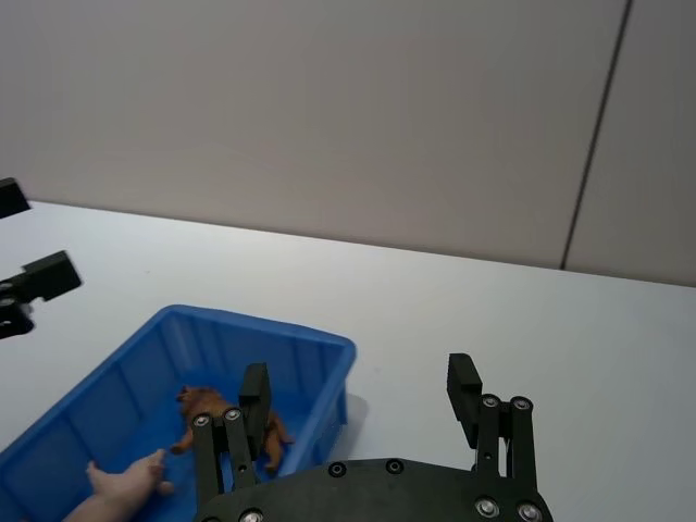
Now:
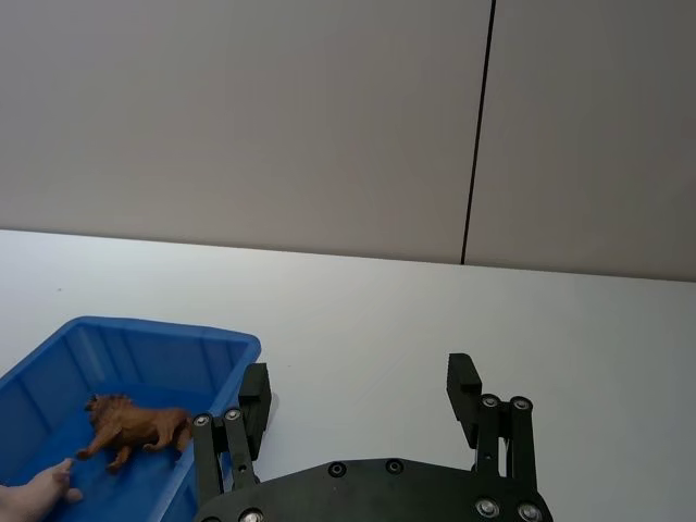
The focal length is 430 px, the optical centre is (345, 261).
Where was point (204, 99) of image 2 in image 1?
[296, 83]
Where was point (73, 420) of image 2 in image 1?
[163, 408]
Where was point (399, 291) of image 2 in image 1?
[494, 296]
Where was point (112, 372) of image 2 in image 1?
[200, 362]
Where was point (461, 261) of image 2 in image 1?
[562, 265]
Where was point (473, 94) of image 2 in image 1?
[600, 78]
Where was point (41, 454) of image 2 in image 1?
[134, 440]
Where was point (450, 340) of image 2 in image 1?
[556, 356]
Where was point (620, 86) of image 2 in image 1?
out of view
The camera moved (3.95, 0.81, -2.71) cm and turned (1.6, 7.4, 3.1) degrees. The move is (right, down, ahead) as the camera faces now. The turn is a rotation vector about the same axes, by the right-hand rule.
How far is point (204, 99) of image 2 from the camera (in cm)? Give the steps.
Same point in image 1: (296, 83)
Lens distortion: small
Without the rotation = (296, 83) rotated by (-1.6, -7.4, -3.1) degrees = (230, 97)
Shift in x = 230 − 204 = 26 px
Pixels from centre = 230 − 345 = -115 px
Depth = (focal length × move right − pixels from centre × move ahead) ÷ shift = (430 × 3.95 − (-115) × (-2.71)) ÷ 26 = (1698.5 − 311.65) ÷ 26 = 1386.85 ÷ 26 = 53.3 cm
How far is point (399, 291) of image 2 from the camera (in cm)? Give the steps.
Same point in image 1: (494, 296)
Lens distortion: small
Without the rotation = (494, 296) rotated by (-1.6, -7.4, -3.1) degrees = (436, 300)
Shift in x = 436 − 399 = 37 px
Pixels from centre = 436 − 345 = 91 px
Depth = (focal length × move right − pixels from centre × move ahead) ÷ shift = (430 × 3.95 − 91 × (-2.71)) ÷ 37 = (1698.5 − (-246.61)) ÷ 37 = 1945.11 ÷ 37 = 52.6 cm
